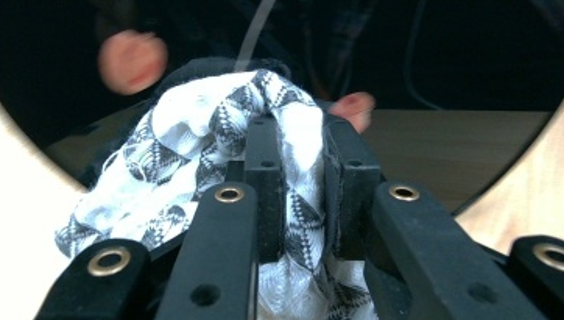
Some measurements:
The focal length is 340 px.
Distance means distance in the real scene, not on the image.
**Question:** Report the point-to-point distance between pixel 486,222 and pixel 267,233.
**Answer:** 14.0 centimetres.

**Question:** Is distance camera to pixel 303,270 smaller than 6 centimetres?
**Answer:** No.

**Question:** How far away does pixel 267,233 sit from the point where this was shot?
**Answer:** 7.9 centimetres.

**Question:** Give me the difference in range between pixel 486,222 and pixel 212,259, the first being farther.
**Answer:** 11.5 centimetres.

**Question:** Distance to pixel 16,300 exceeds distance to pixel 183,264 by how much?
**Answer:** 11.1 centimetres.

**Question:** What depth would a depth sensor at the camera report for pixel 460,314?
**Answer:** 4.6 centimetres.

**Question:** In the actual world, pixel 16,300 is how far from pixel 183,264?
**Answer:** 16.9 centimetres.

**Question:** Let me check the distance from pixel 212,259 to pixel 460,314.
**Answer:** 3.7 centimetres.

